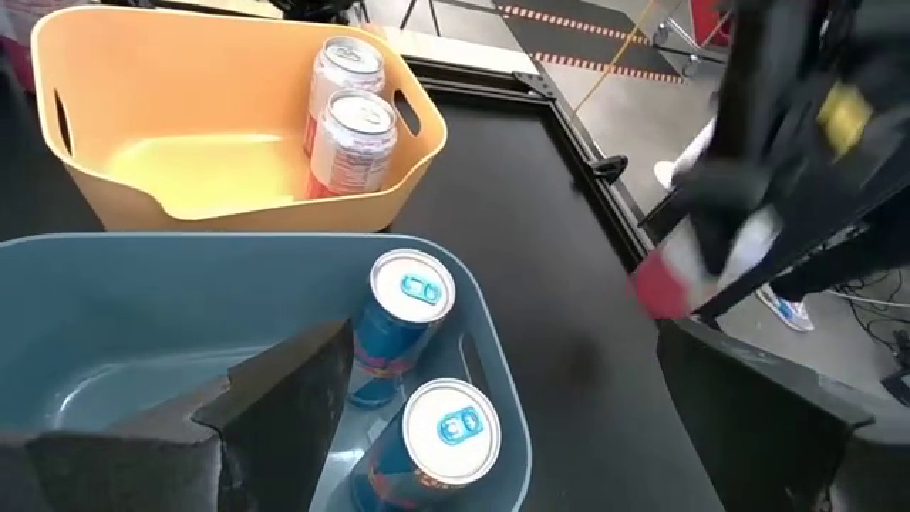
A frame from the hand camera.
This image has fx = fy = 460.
How far is the silver can located at (356, 130) from where the picture was taken in millimeters?
Around 359mm.
Tell me if the blue can located at (405, 310) would slide into a 100mm opening without touching the sides.
Yes.
what depth is the blue can located at (405, 310) at
Answer in millimeters.
Around 264mm.
